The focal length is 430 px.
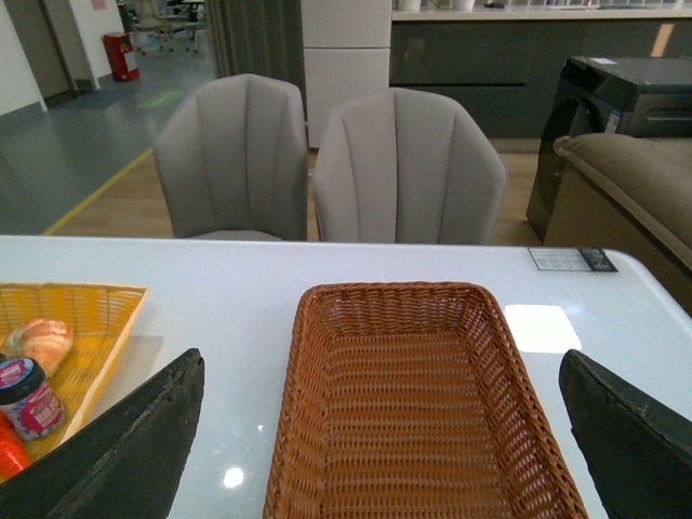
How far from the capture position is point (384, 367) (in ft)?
1.763

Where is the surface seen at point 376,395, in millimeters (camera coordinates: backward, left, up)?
(-502, -35, -152)

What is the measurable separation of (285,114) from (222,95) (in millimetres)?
197

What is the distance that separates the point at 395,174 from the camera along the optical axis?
107.4 cm

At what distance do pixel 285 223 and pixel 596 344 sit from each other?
35.63 inches

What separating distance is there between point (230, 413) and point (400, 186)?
0.753 m

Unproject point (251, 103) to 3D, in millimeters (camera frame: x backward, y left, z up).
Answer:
(-1164, 258, 438)

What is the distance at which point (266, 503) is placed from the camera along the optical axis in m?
0.345

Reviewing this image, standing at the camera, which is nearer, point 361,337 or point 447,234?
point 361,337

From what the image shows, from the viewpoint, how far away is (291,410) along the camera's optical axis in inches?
16.42

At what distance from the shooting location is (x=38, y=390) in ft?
1.436

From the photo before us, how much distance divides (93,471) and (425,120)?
105.2 centimetres

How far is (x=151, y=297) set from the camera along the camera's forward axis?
2.169 ft

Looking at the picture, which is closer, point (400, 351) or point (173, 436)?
point (173, 436)

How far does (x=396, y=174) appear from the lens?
1.074 meters

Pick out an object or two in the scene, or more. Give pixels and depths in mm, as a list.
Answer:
- basket [388,293]: 572 mm

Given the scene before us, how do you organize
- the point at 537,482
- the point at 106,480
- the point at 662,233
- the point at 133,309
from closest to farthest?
the point at 106,480 → the point at 537,482 → the point at 133,309 → the point at 662,233

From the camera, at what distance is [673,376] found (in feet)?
1.789
